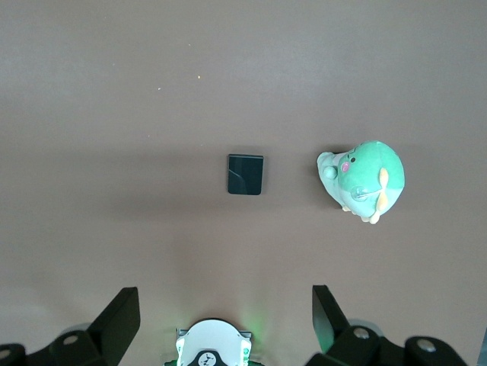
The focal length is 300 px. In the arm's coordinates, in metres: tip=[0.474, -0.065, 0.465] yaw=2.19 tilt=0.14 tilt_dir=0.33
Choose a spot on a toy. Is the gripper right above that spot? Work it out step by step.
Toy: pixel (362, 177)
Where the gripper would land: (246, 157)
Error right in the picture ≈ 0.182 m
Error up in the picture ≈ -0.005 m
Picture right, in the arm's axes = (cos(yaw), sin(yaw)) = (cos(2.19), sin(2.19)) = (-0.580, 0.814)
Picture up, in the arm's axes = (-sin(yaw), cos(yaw)) = (-0.814, -0.580)
Move = error right × picture right + error up × picture up = 0.182 × (-0.580, 0.814) + (-0.005) × (-0.814, -0.580) = (-0.101, 0.151) m
Target = tip + move = (0.474, -0.065) + (-0.101, 0.151) = (0.373, 0.086) m
Distance to move = √((-0.101)² + 0.151²) = 0.182 m
Lined up (within 0.02 m)? 0.182 ≥ 0.02, so no
